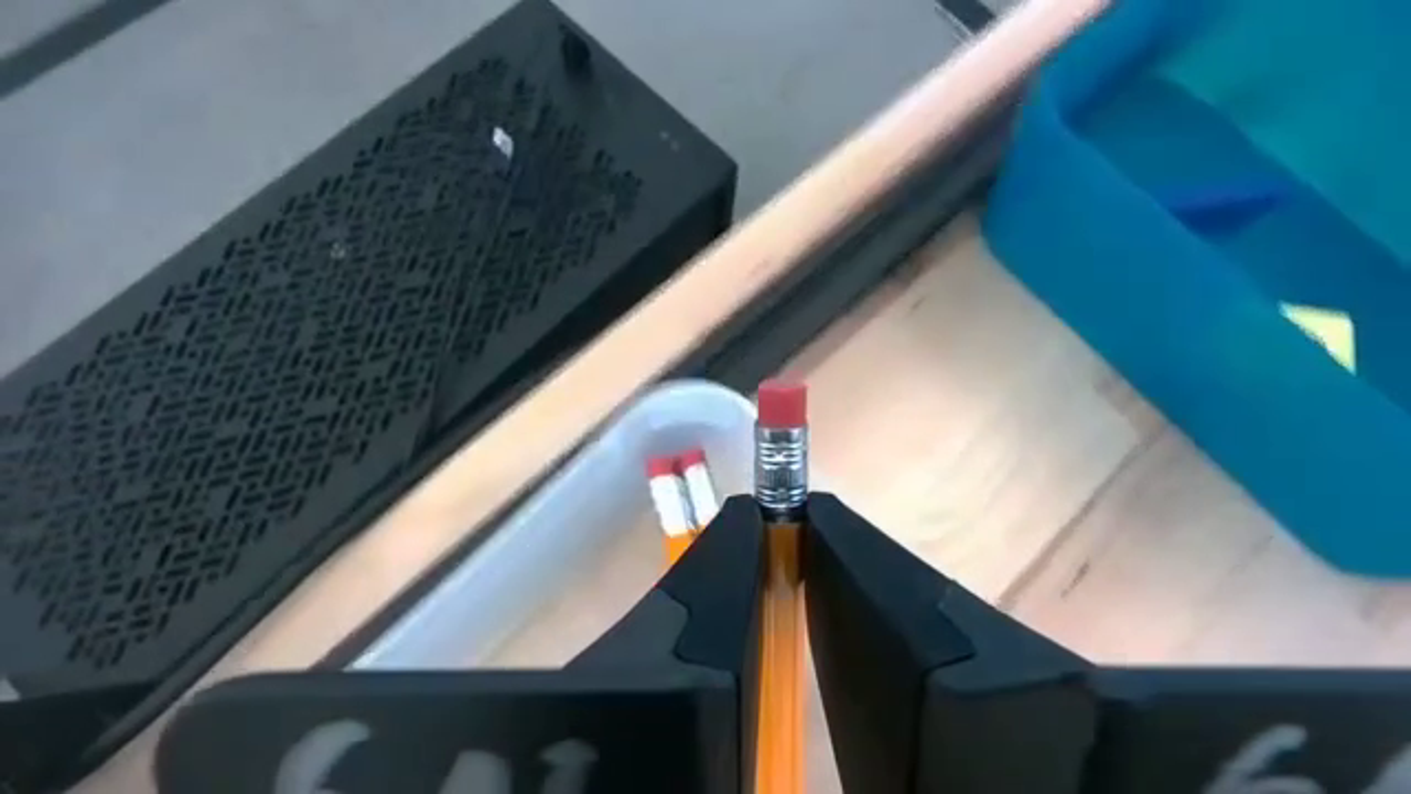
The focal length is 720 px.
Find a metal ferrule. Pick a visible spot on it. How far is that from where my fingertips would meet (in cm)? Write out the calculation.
Where the fingertips would meet: at (779, 529), depth ≈ 11.0 cm
Metal ferrule: at (781, 444), depth ≈ 10.4 cm
Ahead = object depth - fingertip depth = 10.4 - 11.0 = -0.6 cm
Right of the fingertips ≈ 0.0 cm
Down from the fingertips ≈ -1.3 cm
Straight-line distance = √(ahead² + right² + down²) = √((-0.6)² + 0.0² + (-1.3)²) = 1.4 cm
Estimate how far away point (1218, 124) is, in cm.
25.7
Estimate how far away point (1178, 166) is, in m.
0.251
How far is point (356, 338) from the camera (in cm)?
53.7
